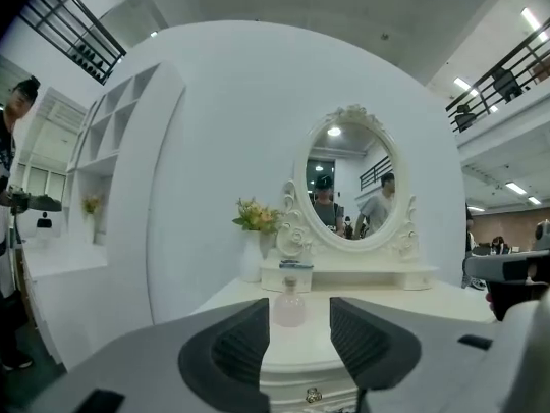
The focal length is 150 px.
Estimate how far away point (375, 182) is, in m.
0.67
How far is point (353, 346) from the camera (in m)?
0.08
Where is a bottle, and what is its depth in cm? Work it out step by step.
Location: (288, 304)
Edge pixels: (275, 301), (304, 301)
Size in the image = 304 - 275 = 29 px
True size ~ 6.3 cm
Depth = focal length * true size / size in the image = 150 * 6.3 / 29 = 32.6 cm
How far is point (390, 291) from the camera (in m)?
0.51
